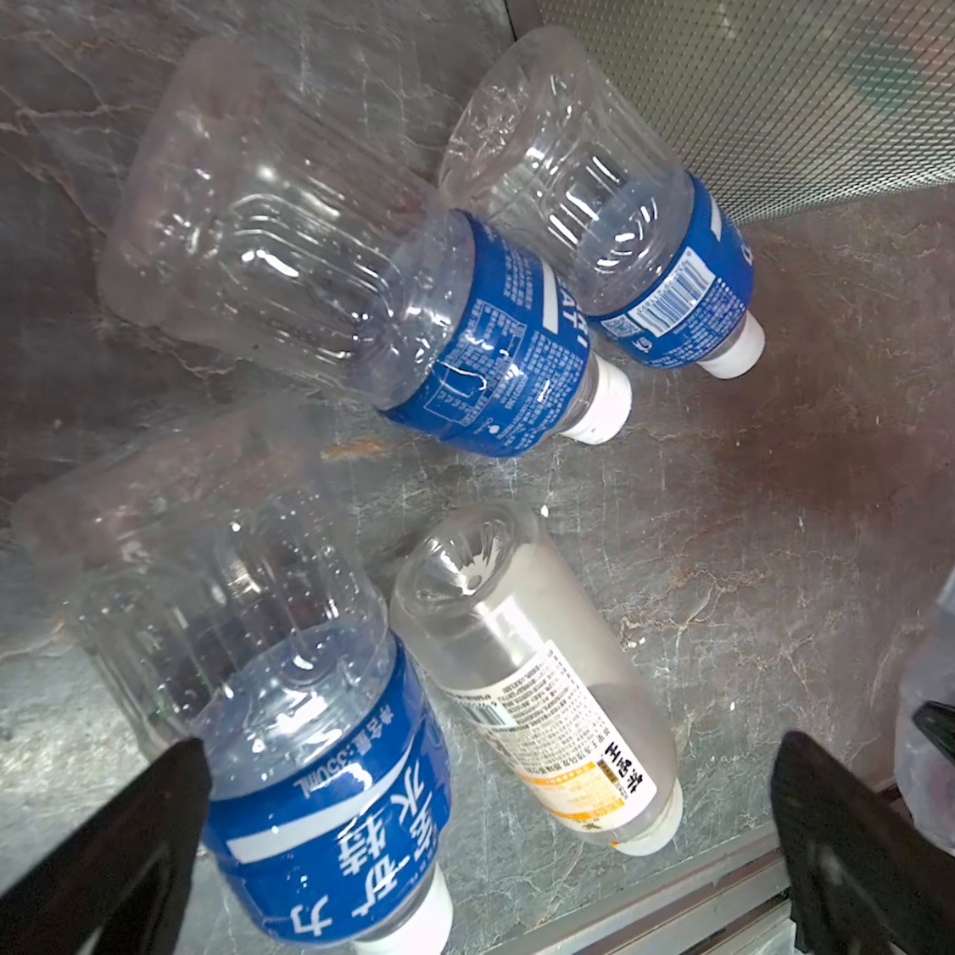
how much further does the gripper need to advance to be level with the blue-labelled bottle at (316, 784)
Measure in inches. 0.8 inches.
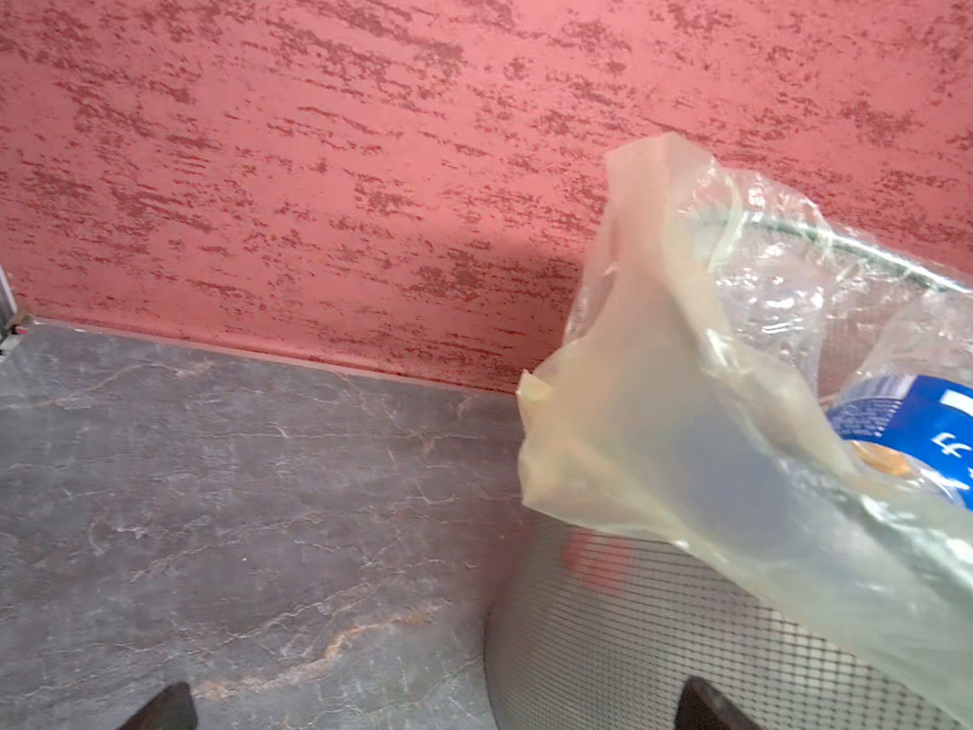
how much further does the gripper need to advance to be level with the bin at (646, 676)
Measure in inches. 3.3 inches.
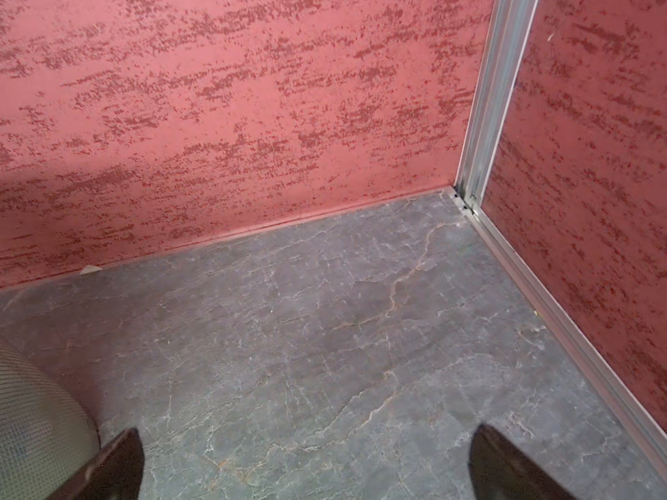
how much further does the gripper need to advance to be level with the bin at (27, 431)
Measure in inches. 4.4 inches.
